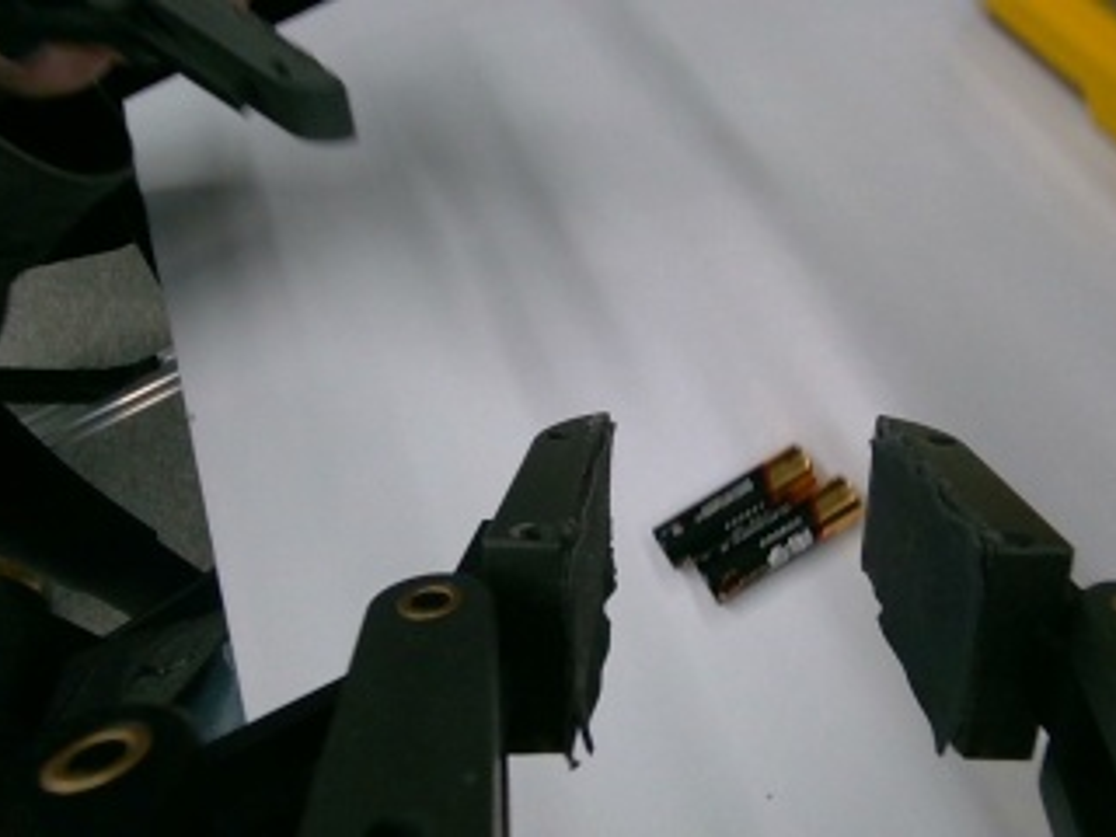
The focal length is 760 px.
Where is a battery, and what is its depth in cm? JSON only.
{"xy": [775, 483], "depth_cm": 21.4}
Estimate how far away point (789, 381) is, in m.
0.244
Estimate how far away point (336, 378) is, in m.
0.282
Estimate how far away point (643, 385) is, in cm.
25.5
